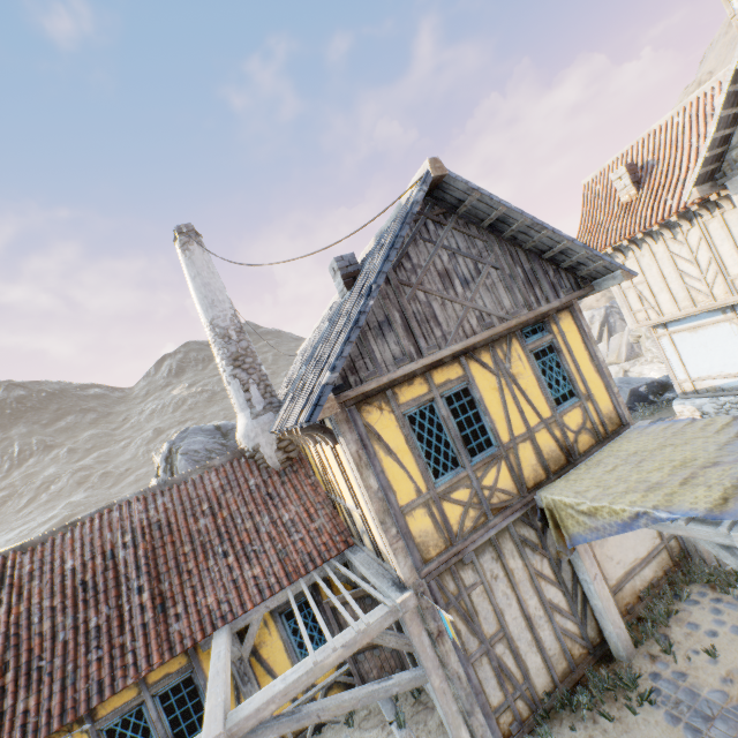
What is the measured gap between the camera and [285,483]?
9.24m

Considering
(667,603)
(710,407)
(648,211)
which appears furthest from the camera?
(710,407)

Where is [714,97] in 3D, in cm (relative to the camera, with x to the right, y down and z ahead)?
(982, -772, 1049)

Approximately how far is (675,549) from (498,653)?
182 inches

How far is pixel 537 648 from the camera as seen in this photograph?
20.1 ft

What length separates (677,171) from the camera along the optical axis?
433 inches

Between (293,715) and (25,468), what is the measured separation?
3513 inches

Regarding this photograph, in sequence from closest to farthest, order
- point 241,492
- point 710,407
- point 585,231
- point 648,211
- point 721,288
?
1. point 241,492
2. point 721,288
3. point 648,211
4. point 710,407
5. point 585,231

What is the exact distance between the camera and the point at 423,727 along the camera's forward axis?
659 centimetres

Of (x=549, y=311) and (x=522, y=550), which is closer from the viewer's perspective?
(x=522, y=550)

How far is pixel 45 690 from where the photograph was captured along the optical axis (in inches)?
247

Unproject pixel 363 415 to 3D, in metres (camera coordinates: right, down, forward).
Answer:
(-0.08, 0.74, 5.81)

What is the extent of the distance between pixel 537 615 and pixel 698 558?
12.4ft

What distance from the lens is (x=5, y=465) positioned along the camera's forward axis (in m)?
68.7

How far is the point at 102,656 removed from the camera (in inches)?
263

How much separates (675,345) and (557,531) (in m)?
10.7

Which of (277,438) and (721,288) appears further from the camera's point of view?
(721,288)

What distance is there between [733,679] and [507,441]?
14.5ft

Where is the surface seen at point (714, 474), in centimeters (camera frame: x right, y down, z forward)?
(452, 138, 483)

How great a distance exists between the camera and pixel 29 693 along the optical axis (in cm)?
625

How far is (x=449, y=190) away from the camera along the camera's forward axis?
643cm

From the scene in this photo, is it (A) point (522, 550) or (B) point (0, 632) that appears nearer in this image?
(A) point (522, 550)

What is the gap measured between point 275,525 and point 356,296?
18.5 ft
